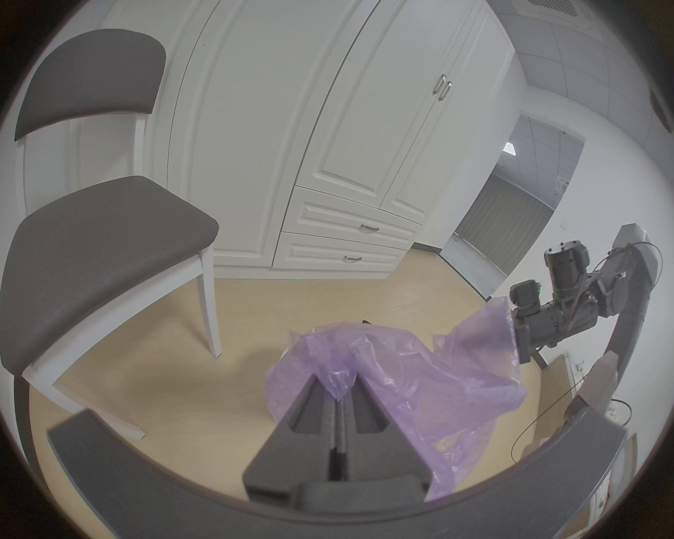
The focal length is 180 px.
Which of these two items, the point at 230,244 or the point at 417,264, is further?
the point at 417,264

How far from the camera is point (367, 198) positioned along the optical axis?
0.728 meters

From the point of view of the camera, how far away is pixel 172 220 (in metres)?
0.215

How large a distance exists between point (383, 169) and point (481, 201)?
6.655m

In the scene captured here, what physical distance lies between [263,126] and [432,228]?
2.114 meters

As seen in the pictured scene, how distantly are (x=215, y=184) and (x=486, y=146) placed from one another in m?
2.552

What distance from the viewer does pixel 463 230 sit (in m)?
5.430

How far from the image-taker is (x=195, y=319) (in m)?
0.519

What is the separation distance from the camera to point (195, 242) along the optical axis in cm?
21.4

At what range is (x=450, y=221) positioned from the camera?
208.6 cm

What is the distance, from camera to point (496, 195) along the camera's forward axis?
445.8 cm

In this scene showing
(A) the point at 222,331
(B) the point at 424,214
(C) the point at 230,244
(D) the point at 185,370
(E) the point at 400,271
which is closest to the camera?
(D) the point at 185,370

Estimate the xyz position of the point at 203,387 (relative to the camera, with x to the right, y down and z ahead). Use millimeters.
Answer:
(-371, 326, 379)

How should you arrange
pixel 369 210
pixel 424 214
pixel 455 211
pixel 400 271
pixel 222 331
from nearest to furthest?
1. pixel 222 331
2. pixel 369 210
3. pixel 424 214
4. pixel 400 271
5. pixel 455 211

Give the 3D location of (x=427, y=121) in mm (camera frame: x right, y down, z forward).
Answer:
(370, -605, 564)

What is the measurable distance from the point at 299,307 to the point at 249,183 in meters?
0.520

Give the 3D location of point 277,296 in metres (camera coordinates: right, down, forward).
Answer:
(-0.258, 0.114, 0.769)

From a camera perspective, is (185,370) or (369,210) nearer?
(185,370)

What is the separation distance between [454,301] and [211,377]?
175.0 centimetres

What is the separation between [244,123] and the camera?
0.379 metres

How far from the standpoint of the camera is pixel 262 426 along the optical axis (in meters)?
0.370

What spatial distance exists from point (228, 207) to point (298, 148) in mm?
290

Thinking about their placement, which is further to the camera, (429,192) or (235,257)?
(429,192)
